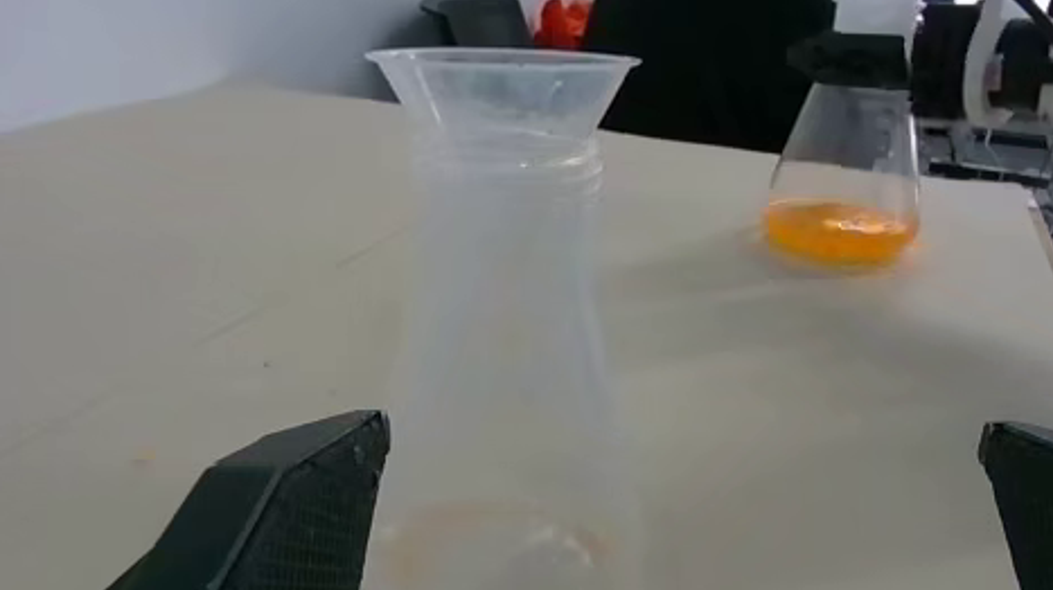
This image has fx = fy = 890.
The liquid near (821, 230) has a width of 3.8 centimeters.
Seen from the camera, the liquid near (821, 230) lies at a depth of 49.6 centimeters.
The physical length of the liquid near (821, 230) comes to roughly 8.7 centimeters.
